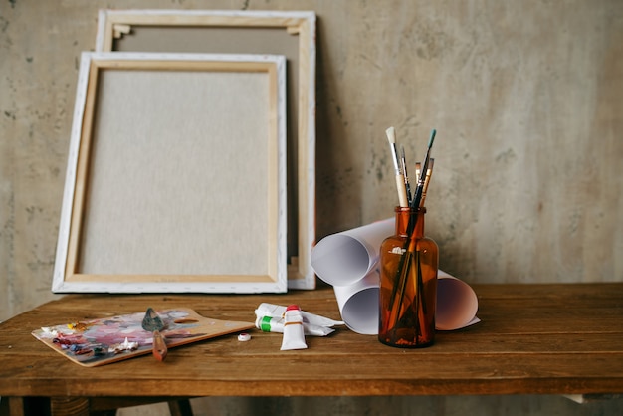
the paint tube at column 306, row 315 depth value - 109.6 cm
the amber glass bottle width across - 7.7 cm
spatial distance the wooden palette at column 129, row 331 to the amber glass bottle at column 408, row 283 - 40.1 cm
